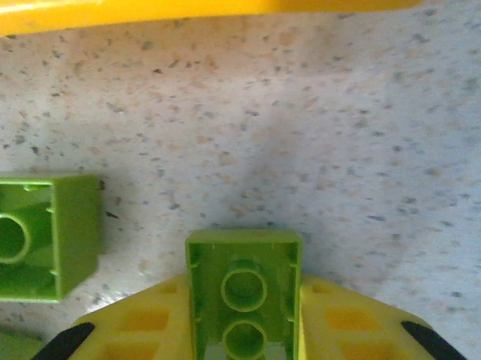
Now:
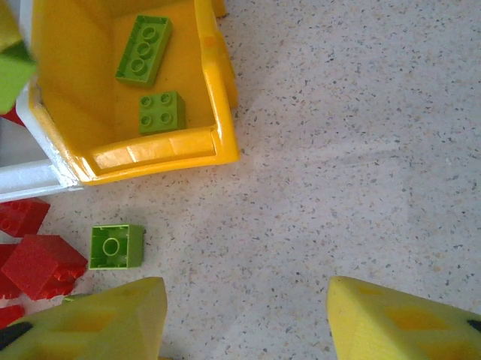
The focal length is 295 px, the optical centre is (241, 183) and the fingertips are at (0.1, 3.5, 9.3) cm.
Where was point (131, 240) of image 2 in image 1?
[64, 218]
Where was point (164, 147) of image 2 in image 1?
out of view
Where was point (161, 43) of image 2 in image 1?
out of view
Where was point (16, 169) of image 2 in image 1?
out of view
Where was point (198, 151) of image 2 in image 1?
out of view
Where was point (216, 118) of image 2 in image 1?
out of view
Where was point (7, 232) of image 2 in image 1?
out of view
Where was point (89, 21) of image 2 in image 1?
out of view
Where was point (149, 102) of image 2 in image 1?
out of view
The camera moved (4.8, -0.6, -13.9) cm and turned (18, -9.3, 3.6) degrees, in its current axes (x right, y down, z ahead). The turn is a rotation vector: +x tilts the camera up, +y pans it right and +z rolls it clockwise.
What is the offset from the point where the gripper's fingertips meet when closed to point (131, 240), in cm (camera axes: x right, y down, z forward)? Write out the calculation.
In image 1: (64, 218)
Lens distortion: small
Without the rotation = (64, 218) rotated by (-18, 9.3, -3.6) degrees = (116, 322)
Parallax in y = 322 − 240 = 82 px
Pixels from centre = 322 − 183 = 139 px
Depth = (focal length × move down − pixels from centre × move ahead) / parallax = (295 × (-0.6) − 139 × (-13.9)) / 82 = (-177 − (-1932.1)) / 82 = 1755.1 / 82 = 21.4 cm
Right of the camera = (x − centre x) × depth / focal length = (131 − 241) × 21.4 / 295 = -8.0 cm
Down from the camera = (y − centre y) × depth / focal length = (240 − 183) × 21.4 / 295 = 4.1 cm
From the fingertips = (right, down, depth) − fingertips = (-8.0, 4.1, 21.4) − (0.1, 3.5, 9.3) = (-8.1, 0.6, 12.1) cm
Between the fingers? no
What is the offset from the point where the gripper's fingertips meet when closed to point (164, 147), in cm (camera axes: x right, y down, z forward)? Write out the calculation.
In image 1: out of view, so can't triangulate
Depth by eye ≈ 20.0 cm
Right of the camera = (x − centre x) × depth / focal length = (164 − 241) × 20.0 / 295 = -5.2 cm
Down from the camera = (y − centre y) × depth / focal length = (147 − 183) × 20.0 / 295 = -2.4 cm
From the fingertips = (right, down, depth) − fingertips = (-5.2, -2.4, 20.0) − (0.1, 3.5, 9.3) = (-5.3, -5.9, 10.7) cm
Between the fingers? no
